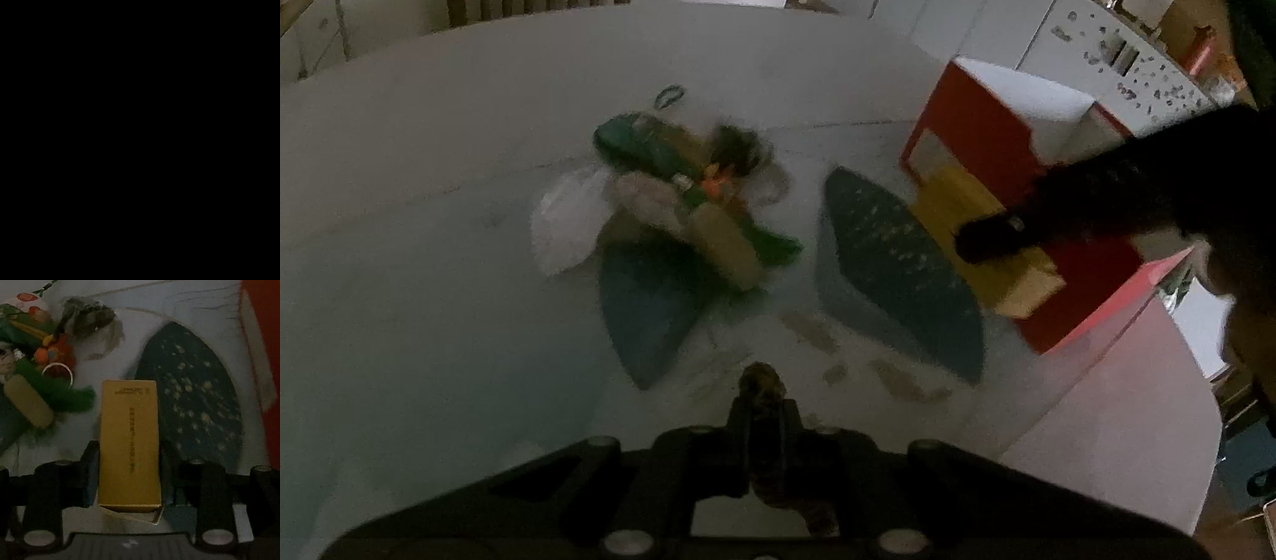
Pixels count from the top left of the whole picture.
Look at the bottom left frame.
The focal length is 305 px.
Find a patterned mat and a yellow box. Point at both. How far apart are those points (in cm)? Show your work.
Patterned mat: at (190, 389), depth: about 24.4 cm
Yellow box: at (129, 443), depth: about 12.5 cm
Gap across the image: about 5.2 cm
Depth gap = 24.4 - 12.5 = 11.9 cm
Total distance = sqrt(gap across the image^2 + depth gap^2) = sqrt(5.2^2 + 11.9^2) = 13.0 cm
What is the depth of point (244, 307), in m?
0.238
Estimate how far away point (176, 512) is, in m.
0.200
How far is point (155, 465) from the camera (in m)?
0.120
